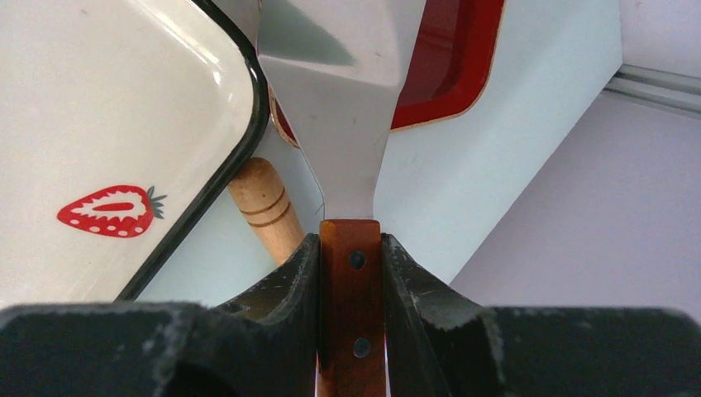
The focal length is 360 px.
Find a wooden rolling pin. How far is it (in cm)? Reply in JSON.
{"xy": [256, 188], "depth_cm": 19.2}
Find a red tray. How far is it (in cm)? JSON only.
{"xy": [456, 40], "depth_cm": 25.2}
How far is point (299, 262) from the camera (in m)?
0.108
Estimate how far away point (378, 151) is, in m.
0.128
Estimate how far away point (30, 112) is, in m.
0.143
